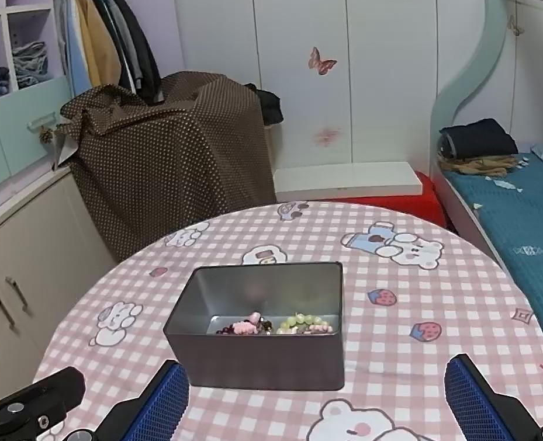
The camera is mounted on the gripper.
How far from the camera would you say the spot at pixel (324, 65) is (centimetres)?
Approximately 151.3 centimetres.
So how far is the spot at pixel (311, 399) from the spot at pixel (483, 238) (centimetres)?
Best guess: 96.7 centimetres.
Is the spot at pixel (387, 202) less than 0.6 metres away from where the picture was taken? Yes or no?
no
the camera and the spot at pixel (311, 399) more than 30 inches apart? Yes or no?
no
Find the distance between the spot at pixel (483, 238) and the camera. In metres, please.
I'd estimate 0.996 metres.
